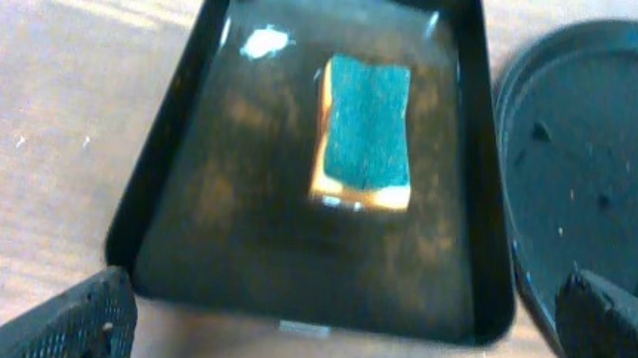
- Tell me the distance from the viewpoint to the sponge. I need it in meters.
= 0.260
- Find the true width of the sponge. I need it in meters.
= 0.050
